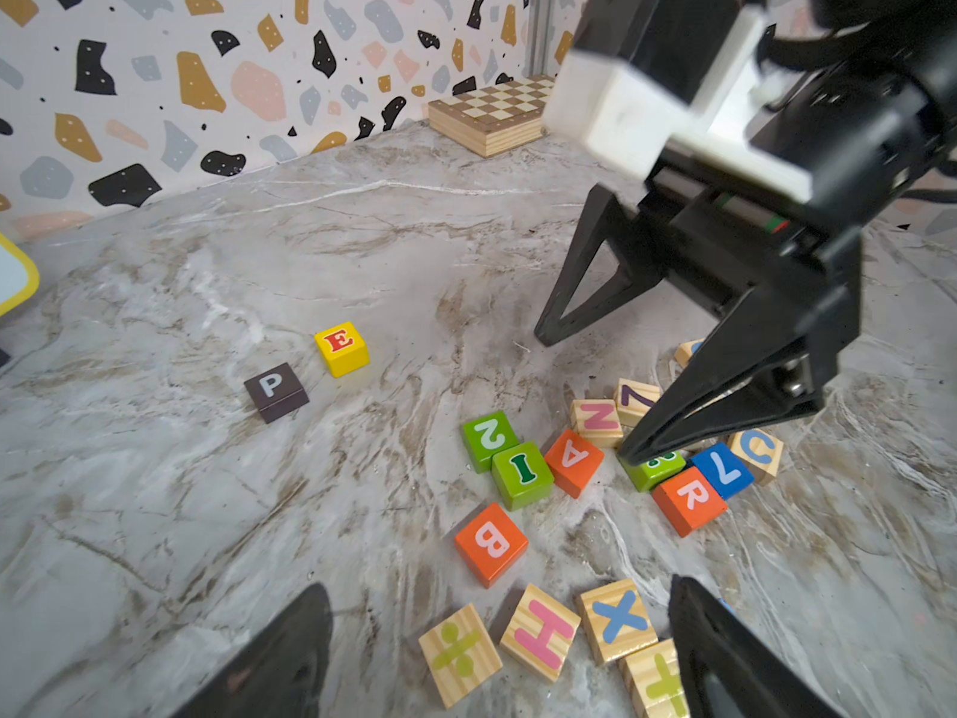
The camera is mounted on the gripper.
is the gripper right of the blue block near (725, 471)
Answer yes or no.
No
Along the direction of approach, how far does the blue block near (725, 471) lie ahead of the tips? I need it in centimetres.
14.1
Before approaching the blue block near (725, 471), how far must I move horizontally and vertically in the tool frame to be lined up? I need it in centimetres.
right 14.1 / down 8.1
